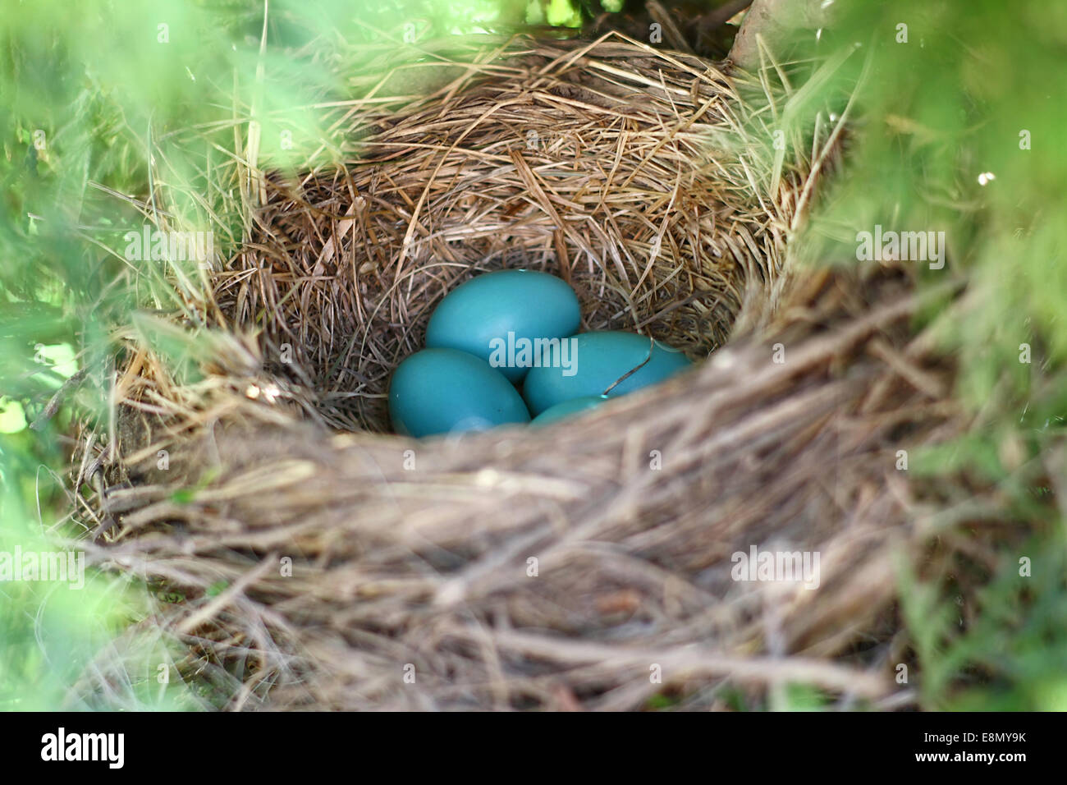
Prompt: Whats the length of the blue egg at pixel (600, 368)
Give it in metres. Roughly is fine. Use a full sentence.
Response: The estimated length of the blue egg at pixel (600, 368) is 0.03m.

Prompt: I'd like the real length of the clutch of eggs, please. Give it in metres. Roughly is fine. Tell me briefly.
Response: End to end, the clutch of eggs spans about 0.05m.

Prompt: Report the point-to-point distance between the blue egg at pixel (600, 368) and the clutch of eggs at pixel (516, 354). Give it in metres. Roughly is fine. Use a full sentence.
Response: The Euclidean distance from the blue egg at pixel (600, 368) to the clutch of eggs at pixel (516, 354) measures 0.02m.

